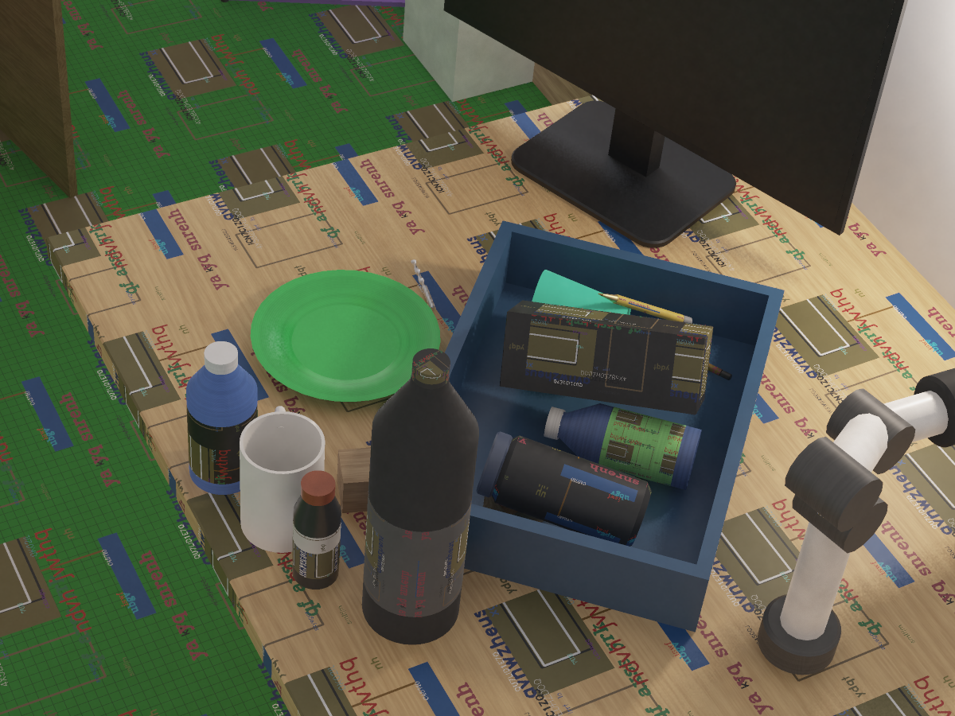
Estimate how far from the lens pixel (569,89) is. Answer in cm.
~325 cm.
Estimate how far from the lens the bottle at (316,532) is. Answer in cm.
~170 cm.
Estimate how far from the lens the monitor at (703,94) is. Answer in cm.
~206 cm.
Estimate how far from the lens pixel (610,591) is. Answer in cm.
~175 cm.
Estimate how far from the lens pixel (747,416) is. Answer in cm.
~185 cm.
